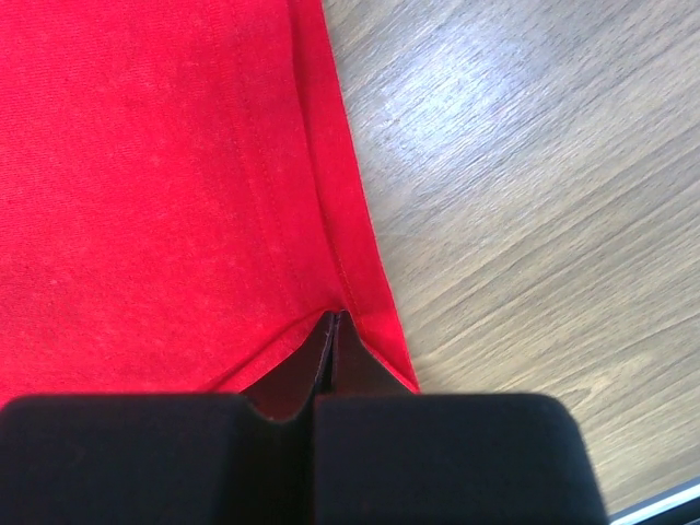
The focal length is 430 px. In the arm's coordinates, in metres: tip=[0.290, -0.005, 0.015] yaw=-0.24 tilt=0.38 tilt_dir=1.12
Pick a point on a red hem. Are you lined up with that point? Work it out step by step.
Red hem: at (356, 273)
Where the gripper would land: (334, 312)
Offset right in the picture: about 0.008 m
Offset up in the picture: about 0.017 m
Picture right, in the arm's axes = (cos(yaw), sin(yaw)) = (cos(-0.24), sin(-0.24)) = (0.971, -0.238)
Picture up, in the arm's axes = (-sin(yaw), cos(yaw)) = (0.238, 0.971)
Move = offset right * picture right + offset up * picture up = 0.008 * (0.971, -0.238) + 0.017 * (0.238, 0.971) = (0.012, 0.015) m
Target = tip + move = (0.290, -0.005) + (0.012, 0.015) = (0.302, 0.010) m
Length of the move = sqrt(0.012^2 + 0.015^2) = 0.019 m
Lined up (within 0.02 m)? 0.019 < 0.02, so yes
